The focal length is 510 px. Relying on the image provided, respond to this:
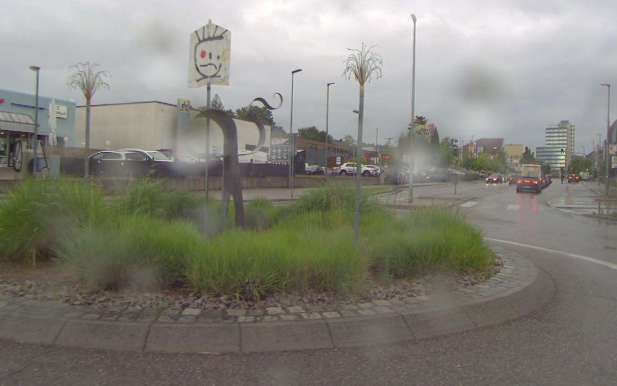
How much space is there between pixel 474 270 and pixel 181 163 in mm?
22783

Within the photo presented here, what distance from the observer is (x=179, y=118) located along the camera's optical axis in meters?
50.0

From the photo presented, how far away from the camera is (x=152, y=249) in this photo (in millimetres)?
5295

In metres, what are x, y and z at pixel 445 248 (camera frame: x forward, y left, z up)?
(6.57, -1.68, -0.65)

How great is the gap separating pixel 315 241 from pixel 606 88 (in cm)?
1805

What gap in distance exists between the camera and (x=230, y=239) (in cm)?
577

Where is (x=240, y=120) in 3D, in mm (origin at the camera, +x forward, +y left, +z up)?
(61942, 8340, 8545)

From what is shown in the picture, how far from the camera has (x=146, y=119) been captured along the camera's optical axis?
48.3 meters

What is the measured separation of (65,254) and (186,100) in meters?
47.4

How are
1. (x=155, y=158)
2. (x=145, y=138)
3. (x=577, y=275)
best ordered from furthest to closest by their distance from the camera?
(x=145, y=138) → (x=155, y=158) → (x=577, y=275)

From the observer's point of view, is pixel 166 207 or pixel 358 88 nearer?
pixel 358 88

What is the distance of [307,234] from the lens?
7294mm

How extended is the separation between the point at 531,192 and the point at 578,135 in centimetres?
2705

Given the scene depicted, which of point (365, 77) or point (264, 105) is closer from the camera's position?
point (365, 77)

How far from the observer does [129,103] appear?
4923 centimetres

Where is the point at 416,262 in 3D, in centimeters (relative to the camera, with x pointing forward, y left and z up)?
(645, -131, -81)

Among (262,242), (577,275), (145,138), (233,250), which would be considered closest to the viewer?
(233,250)

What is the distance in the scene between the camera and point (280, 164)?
37.6 meters

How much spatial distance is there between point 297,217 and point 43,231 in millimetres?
4205

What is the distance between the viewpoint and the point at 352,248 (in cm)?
586

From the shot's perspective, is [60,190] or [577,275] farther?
[577,275]

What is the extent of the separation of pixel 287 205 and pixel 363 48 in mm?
4197

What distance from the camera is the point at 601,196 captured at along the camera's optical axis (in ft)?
72.7
